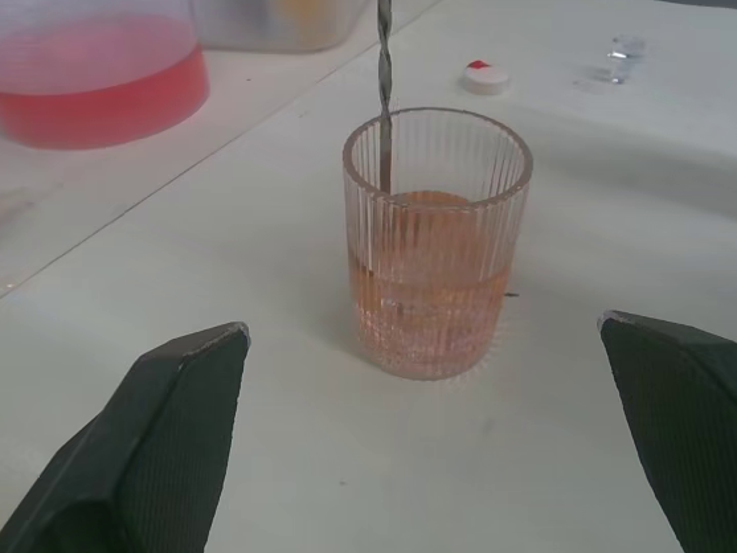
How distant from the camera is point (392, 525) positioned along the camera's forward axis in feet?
0.604

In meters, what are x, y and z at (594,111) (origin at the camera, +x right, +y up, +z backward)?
(0.174, 0.127, -0.402)

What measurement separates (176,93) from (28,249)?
152 millimetres

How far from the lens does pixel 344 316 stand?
25.8 cm

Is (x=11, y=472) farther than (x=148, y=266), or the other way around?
(x=148, y=266)

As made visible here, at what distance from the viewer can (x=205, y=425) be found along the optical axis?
0.077 m

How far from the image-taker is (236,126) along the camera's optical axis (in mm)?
409

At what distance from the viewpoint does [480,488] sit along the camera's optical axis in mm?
192

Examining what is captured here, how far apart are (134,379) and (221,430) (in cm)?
1.9

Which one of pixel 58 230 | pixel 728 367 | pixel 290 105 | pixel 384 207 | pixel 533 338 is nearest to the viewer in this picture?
pixel 728 367

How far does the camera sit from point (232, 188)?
0.348 meters

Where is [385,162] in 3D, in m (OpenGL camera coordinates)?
(0.007, 0.045, -0.206)

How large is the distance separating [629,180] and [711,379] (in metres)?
0.302

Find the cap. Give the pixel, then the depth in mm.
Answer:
[484,77], 426 mm

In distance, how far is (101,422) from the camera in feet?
0.209

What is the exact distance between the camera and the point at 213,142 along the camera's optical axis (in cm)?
39.3

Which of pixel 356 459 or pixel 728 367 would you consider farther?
pixel 356 459

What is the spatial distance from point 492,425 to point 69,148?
1.126 feet
